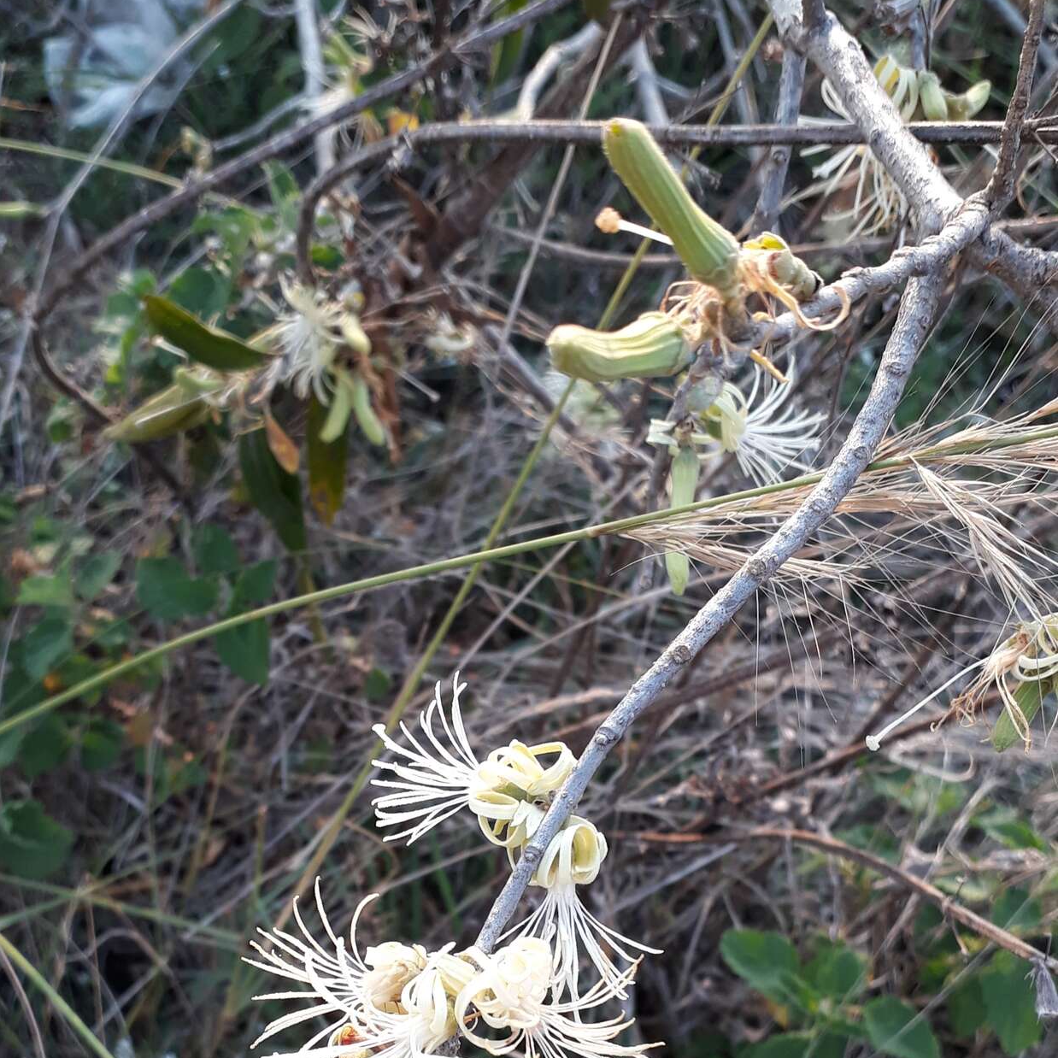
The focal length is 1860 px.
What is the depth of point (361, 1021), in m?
0.273
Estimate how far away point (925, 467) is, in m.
0.293
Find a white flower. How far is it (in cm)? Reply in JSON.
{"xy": [366, 1029], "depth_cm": 27.0}
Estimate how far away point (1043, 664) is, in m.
0.304
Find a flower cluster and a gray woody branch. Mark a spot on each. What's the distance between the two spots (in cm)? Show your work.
Flower cluster: pixel (436, 1011), depth ≈ 26.2 cm
Gray woody branch: pixel (765, 556), depth ≈ 26.9 cm
Difference across the image ≈ 8.0 cm
Depth difference = 26.9 - 26.2 = 0.7 cm
Distance = √(difference across the image² + depth difference²) = √(8.0² + 0.7²) = 8.0 cm
